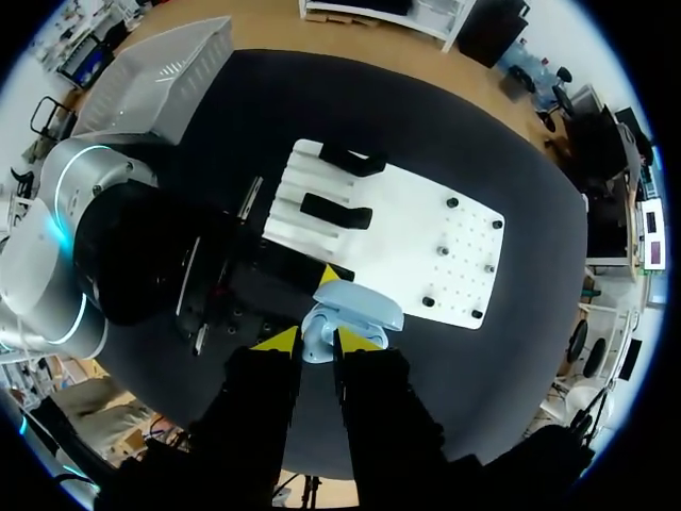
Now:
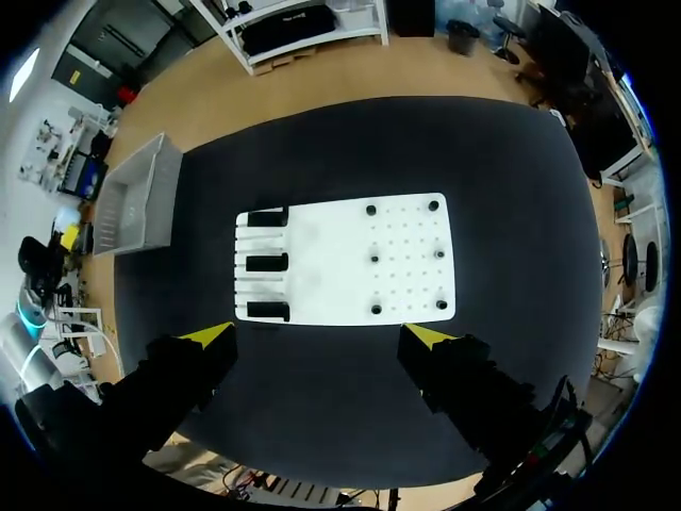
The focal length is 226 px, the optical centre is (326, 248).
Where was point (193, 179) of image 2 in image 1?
[240, 79]
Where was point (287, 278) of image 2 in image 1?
[345, 237]
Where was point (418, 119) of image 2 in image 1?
[501, 143]
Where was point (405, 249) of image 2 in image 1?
[466, 252]
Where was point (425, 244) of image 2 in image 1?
[481, 254]
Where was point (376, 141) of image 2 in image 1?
[466, 140]
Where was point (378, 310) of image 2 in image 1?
[430, 303]
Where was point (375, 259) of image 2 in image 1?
[443, 251]
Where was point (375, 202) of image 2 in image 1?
[457, 197]
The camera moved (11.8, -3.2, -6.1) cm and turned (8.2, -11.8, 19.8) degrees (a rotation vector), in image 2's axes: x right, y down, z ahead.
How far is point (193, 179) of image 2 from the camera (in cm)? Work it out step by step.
Same point in image 1: (240, 79)
Lens distortion: too large to triangulate
Depth by eye ~ 37.7 cm
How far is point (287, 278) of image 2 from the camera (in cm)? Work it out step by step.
Same point in image 1: (345, 237)
Lens distortion: small
Without the rotation = (345, 237) rotated by (-8.2, 11.8, -19.8) degrees = (393, 255)
Parallax in x = 393 - 287 = 106 px
Pixels from centre = 393 - 326 = 67 px
Depth = (focal length * move right - pixels from centre * move ahead) / parallax = (226 * 11.8 - 67 * (-6.1)) / 106 = (2666.8 - (-408.7)) / 106 = 3075.5 / 106 = 29.0 cm
